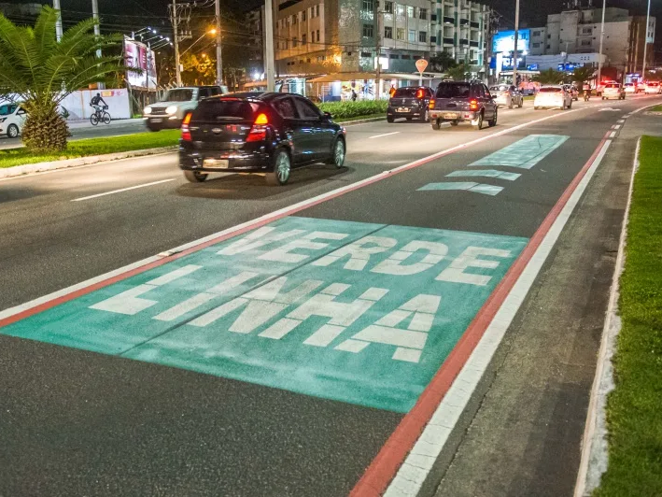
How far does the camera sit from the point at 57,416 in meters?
4.22

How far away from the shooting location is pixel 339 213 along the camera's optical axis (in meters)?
10.5

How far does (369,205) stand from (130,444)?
7669mm

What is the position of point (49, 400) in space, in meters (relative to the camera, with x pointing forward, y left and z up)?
(4.42, 1.75, -0.95)

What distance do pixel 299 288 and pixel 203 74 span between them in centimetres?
7490

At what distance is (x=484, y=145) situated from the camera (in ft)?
71.3

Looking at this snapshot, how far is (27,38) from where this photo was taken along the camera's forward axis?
59.5 feet

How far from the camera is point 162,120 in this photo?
29.2 metres

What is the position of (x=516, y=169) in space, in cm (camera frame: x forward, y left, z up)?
(1586, -414, 176)

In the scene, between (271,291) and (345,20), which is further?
(345,20)

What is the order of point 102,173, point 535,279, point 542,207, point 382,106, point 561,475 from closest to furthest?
point 561,475 < point 535,279 < point 542,207 < point 102,173 < point 382,106

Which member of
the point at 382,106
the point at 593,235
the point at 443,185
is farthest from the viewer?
the point at 382,106

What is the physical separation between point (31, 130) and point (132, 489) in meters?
17.7

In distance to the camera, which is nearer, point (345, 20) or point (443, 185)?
point (443, 185)

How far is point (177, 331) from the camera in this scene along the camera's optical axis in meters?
5.63

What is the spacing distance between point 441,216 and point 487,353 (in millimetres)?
5230

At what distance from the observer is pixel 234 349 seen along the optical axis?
207 inches

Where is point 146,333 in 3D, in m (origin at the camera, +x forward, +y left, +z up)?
(5.58, 1.46, -0.67)

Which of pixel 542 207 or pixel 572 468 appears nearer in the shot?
pixel 572 468

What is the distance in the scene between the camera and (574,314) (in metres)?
6.16

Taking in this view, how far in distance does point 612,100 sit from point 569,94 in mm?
21689

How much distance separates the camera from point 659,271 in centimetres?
675

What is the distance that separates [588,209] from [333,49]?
6957cm
